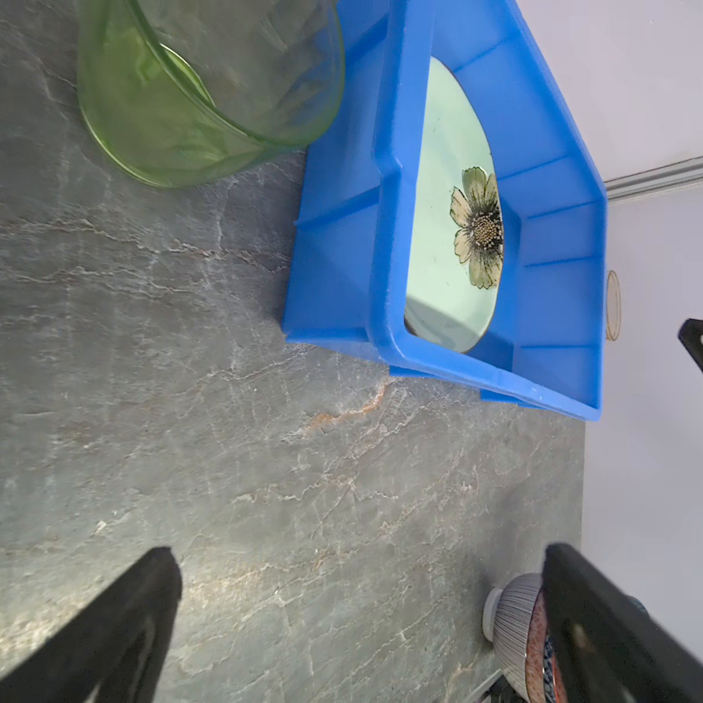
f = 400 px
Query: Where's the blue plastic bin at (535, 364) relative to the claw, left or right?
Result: From what I can see, right.
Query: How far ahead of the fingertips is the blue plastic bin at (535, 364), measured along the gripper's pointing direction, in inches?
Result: Something like 13.3 in.
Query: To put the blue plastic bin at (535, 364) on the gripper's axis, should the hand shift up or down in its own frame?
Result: The gripper should go down.
